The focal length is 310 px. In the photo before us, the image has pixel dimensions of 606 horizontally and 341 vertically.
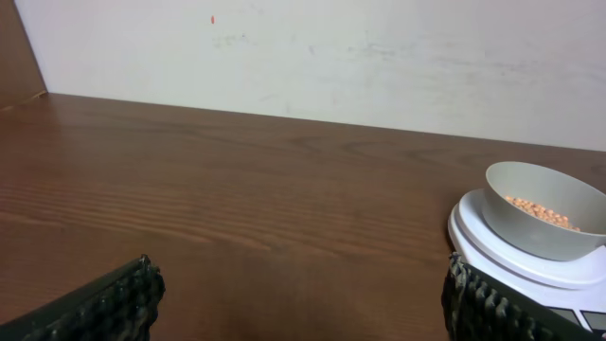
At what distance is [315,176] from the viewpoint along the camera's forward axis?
441 mm

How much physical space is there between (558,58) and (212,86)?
2.047ft

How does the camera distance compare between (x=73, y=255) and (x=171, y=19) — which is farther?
(x=171, y=19)

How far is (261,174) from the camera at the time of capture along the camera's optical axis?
43.4 cm

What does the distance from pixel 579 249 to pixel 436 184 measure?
0.651 feet

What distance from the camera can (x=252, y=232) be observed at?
33.7cm

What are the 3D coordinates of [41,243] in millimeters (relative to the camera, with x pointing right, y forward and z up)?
(-257, 295, -71)

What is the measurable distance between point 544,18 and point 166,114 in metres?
0.68

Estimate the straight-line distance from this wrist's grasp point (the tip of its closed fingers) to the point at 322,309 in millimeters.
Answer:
191

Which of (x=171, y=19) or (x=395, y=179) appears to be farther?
(x=171, y=19)

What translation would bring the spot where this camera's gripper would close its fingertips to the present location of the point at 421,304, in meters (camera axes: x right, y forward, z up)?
(0.107, 0.182, -0.087)

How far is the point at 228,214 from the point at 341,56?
13.98 inches

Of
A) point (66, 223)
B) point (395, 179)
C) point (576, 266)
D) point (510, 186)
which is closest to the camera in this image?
point (576, 266)

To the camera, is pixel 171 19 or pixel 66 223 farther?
pixel 171 19

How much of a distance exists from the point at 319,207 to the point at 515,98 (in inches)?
17.97

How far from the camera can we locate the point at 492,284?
0.08 metres

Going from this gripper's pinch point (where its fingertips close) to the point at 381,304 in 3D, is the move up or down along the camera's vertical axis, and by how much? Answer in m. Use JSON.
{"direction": "down", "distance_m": 0.086}

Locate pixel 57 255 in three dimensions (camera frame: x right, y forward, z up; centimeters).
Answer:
(-23.4, 28.6, -7.9)

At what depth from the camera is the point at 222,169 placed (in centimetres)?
43.6

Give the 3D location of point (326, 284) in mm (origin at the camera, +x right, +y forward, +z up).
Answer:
(19, 287, -106)

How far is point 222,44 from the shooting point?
55.2 cm

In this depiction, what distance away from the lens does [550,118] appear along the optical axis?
585 millimetres

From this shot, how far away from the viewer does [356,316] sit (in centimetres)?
26.2

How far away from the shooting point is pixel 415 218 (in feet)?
1.25

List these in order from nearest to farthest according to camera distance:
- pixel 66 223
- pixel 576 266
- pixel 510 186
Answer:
pixel 576 266 → pixel 66 223 → pixel 510 186

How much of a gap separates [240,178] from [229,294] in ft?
0.60

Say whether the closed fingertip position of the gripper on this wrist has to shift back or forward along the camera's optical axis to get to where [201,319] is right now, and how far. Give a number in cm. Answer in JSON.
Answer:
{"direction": "forward", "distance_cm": 15.2}
